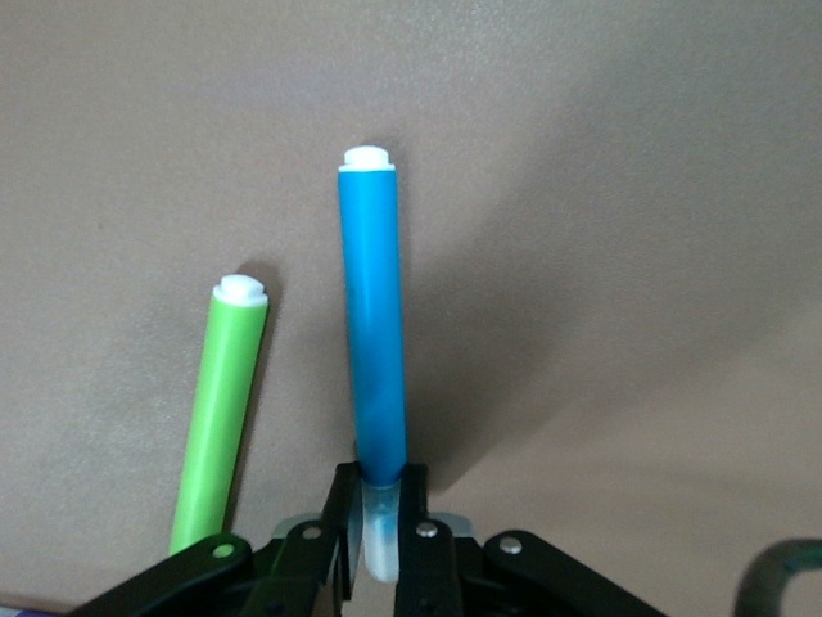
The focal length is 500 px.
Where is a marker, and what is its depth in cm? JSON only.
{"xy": [238, 311], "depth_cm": 13.1}
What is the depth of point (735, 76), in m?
0.132
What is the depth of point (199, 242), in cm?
14.2
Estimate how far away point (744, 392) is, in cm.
15.6
